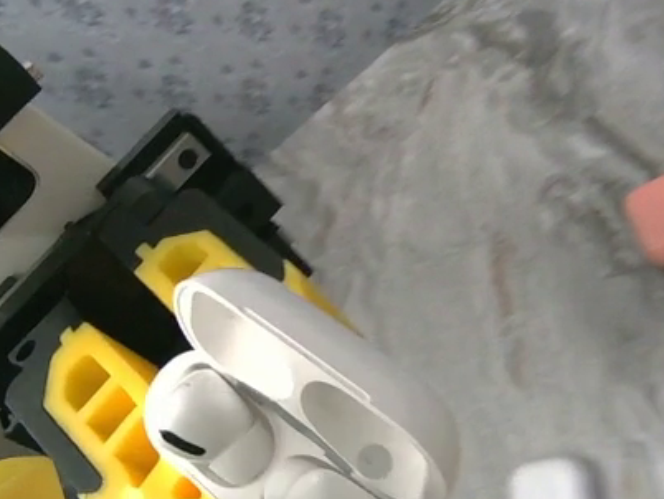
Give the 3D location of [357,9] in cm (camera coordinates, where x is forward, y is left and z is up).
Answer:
(72.9, -3.0, 27.4)

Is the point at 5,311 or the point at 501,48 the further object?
the point at 501,48

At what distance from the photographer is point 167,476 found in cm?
13.5

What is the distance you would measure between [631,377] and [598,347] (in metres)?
0.027

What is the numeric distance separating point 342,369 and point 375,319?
39.9 cm

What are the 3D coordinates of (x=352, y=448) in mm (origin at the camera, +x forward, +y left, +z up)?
(106, -4, -33)

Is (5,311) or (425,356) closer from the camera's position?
(5,311)

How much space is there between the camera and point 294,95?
0.764 meters

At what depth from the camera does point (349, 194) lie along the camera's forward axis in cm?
59.9

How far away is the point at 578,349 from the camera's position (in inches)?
15.12

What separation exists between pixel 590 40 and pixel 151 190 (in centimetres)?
46.3

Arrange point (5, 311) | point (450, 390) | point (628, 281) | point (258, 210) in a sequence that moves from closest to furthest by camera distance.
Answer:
point (5, 311) < point (258, 210) < point (628, 281) < point (450, 390)

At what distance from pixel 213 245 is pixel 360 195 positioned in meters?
0.439

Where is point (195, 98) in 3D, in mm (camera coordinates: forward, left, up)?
(727, 151, 169)

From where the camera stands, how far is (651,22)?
1.596ft

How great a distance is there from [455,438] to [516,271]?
1.176 ft

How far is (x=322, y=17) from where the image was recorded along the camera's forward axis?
722 millimetres

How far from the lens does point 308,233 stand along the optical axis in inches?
23.80

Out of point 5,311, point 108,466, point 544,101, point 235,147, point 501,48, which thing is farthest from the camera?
point 235,147

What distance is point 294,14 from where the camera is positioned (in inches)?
27.94

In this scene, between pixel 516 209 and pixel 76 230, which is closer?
pixel 76 230

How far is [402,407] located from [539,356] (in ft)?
1.067

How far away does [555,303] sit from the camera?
411mm
